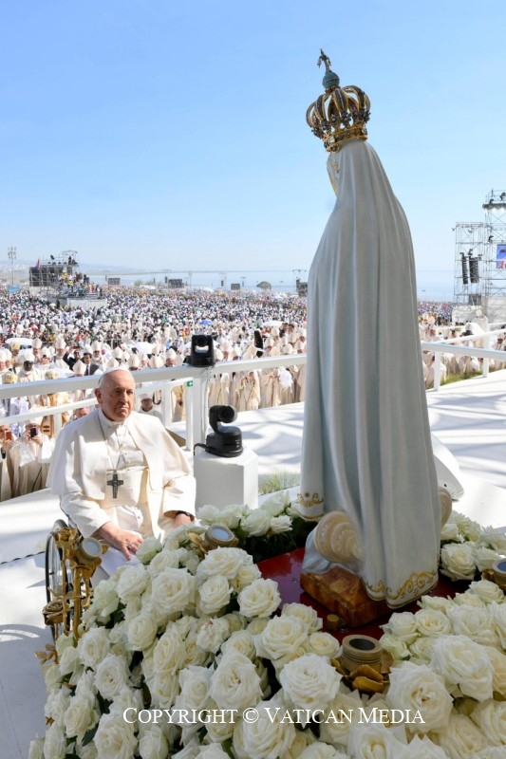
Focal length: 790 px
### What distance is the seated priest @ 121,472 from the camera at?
That's 312.0 cm.

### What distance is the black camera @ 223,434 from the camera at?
That's 362.2 cm.

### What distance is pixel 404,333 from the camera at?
That's 207.5 cm.

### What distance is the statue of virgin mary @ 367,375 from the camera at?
That's 208.3 cm.

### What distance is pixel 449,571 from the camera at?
That's 234.6 cm.

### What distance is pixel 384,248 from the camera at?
That's 204.6 cm.

